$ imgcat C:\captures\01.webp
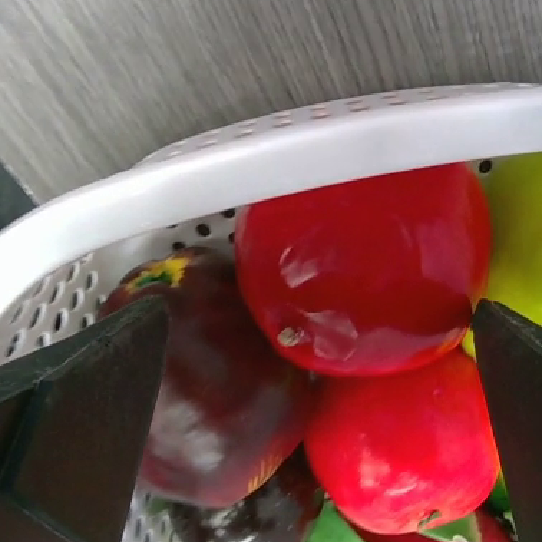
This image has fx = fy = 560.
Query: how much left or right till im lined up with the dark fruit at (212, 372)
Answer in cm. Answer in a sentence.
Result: The side offset from the fingertips to the dark fruit at (212, 372) works out to 3.1 centimeters left.
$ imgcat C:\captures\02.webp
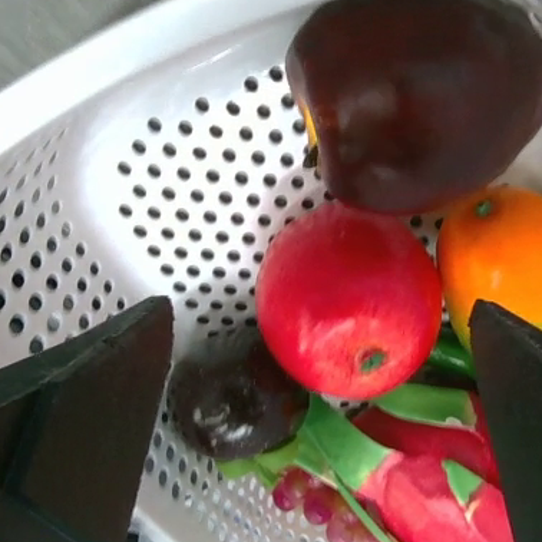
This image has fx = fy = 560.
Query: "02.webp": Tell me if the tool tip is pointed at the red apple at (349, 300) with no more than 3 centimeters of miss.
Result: no
